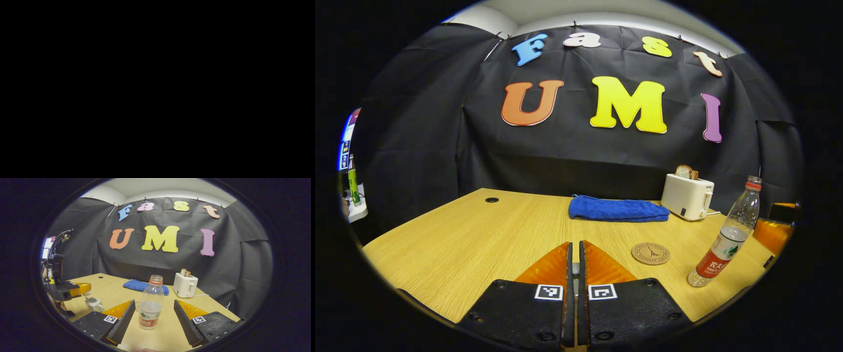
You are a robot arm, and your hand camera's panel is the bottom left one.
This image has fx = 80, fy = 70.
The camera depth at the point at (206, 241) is 58.9 centimeters.
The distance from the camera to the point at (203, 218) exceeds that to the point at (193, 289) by 13.8 centimeters.
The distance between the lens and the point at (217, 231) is 54.5 centimeters.
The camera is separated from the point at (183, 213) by 68.1 centimeters.
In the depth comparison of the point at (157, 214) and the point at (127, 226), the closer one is the point at (157, 214).
